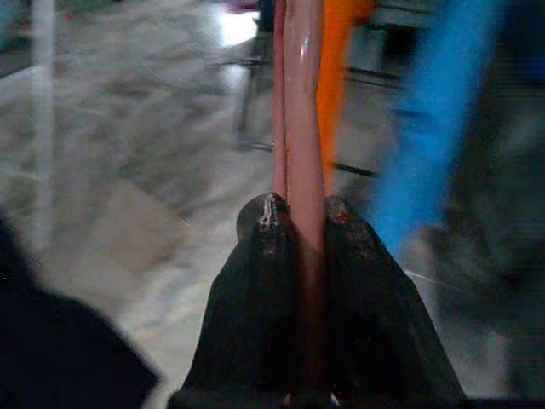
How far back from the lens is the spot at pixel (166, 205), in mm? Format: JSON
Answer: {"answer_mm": 1019}
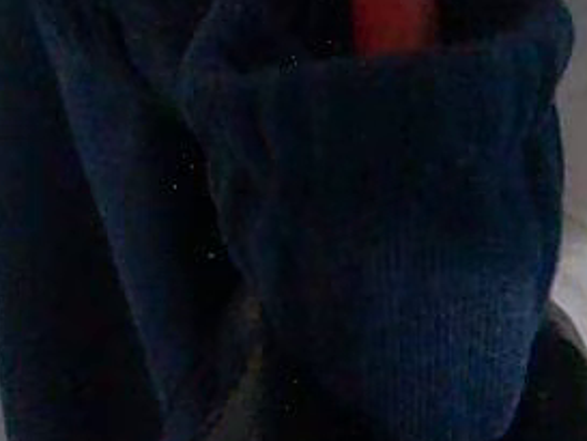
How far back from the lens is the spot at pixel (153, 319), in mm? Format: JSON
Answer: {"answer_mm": 100}
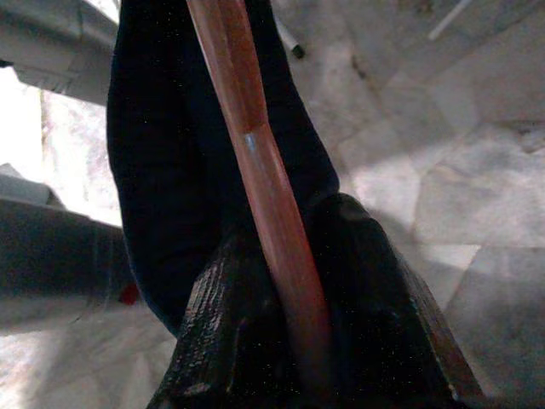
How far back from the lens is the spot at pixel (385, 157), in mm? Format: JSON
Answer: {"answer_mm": 840}
